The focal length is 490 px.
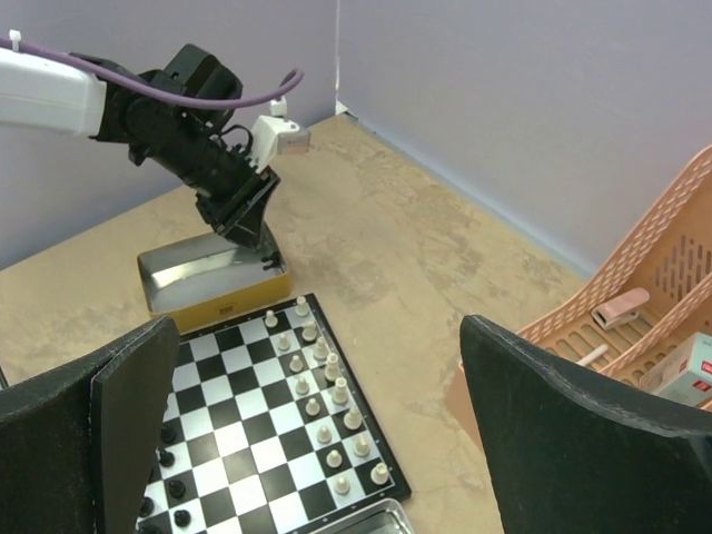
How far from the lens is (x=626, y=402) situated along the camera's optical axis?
0.08 meters

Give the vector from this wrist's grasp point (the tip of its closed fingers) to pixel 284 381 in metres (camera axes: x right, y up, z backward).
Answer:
(-0.074, -0.118, -0.421)

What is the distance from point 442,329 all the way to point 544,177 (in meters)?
0.27

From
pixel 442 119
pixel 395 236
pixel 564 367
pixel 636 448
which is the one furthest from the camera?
pixel 442 119

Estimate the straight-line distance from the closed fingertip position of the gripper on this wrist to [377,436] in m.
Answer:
0.42

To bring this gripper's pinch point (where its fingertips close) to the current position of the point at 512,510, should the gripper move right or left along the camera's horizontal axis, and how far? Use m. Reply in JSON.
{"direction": "right", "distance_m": 0.048}

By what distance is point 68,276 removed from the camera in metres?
0.68

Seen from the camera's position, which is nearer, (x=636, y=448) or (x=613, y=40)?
(x=636, y=448)

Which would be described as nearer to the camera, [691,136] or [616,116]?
[691,136]

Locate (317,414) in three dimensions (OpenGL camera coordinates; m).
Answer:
(-0.044, -0.167, -0.543)

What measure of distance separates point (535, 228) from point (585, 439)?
28.77 inches

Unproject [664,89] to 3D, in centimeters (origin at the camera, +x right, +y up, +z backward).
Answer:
(33.4, 19.2, -54.6)

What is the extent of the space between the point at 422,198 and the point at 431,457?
430 millimetres

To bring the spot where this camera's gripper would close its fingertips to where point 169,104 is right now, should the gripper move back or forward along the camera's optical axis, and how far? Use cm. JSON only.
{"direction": "forward", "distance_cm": 29.7}

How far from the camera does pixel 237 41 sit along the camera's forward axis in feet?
2.52

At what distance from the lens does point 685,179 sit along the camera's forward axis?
0.50 meters

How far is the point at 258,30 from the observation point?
0.78m

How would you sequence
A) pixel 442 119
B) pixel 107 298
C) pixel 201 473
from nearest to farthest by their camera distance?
1. pixel 201 473
2. pixel 107 298
3. pixel 442 119

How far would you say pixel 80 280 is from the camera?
67.0 centimetres

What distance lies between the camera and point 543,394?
0.10 metres

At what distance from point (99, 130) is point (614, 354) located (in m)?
0.64

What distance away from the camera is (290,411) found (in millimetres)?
545

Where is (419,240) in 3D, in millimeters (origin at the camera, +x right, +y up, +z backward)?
(97, 40, -752)

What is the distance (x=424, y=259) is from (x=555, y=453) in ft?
2.10

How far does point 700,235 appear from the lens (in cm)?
57.0

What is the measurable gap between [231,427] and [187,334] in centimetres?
14.3

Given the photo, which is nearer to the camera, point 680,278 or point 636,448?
point 636,448
